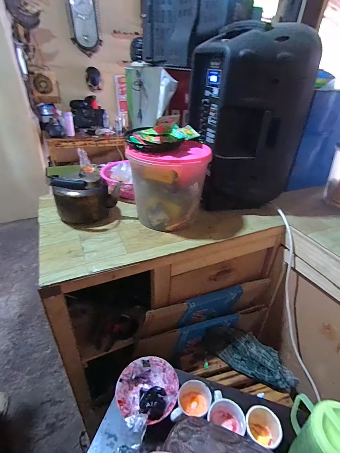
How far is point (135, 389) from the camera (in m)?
0.61
